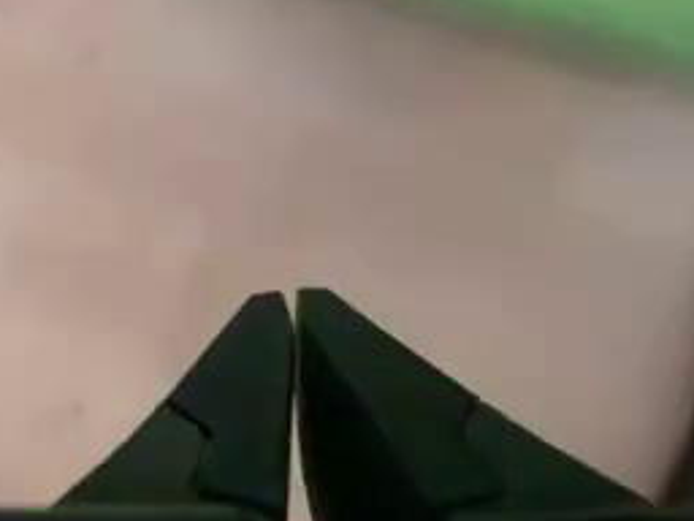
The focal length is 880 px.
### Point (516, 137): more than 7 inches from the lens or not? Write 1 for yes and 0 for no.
1

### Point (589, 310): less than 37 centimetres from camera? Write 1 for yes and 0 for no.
1

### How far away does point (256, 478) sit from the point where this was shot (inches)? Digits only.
2.5

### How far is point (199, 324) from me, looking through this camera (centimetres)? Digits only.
30.2

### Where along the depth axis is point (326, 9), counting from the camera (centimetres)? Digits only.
27.9

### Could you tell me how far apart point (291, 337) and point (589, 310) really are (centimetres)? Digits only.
21.4

